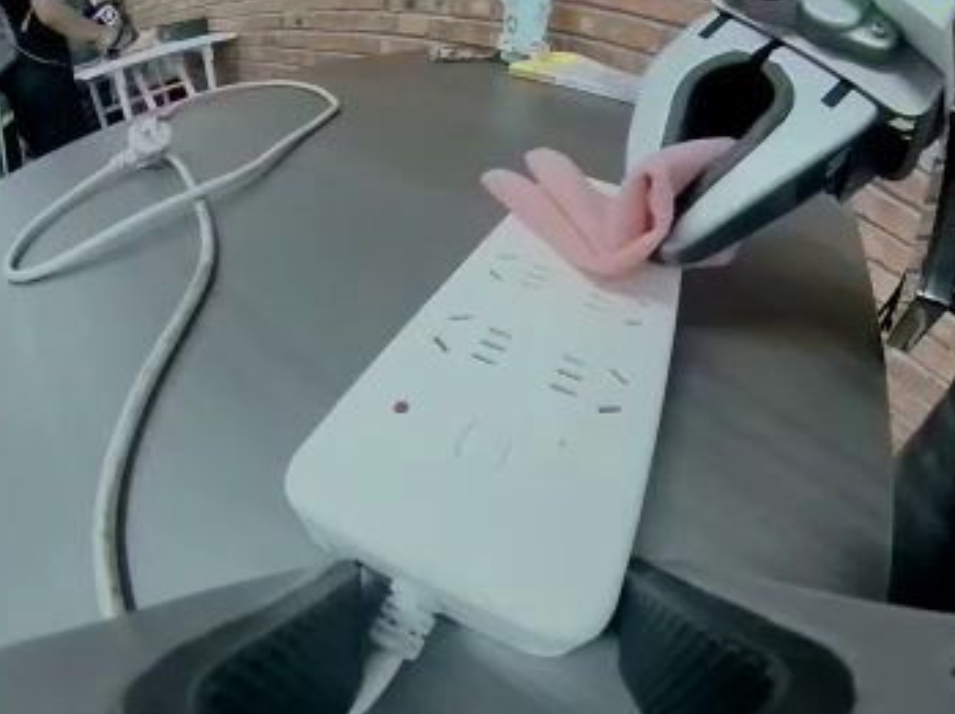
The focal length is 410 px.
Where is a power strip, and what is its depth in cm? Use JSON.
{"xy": [480, 469], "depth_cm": 10.1}
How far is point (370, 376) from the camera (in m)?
0.12
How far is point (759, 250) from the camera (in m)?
0.25
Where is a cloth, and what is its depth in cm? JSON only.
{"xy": [603, 236], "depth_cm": 15.3}
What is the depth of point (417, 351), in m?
0.12
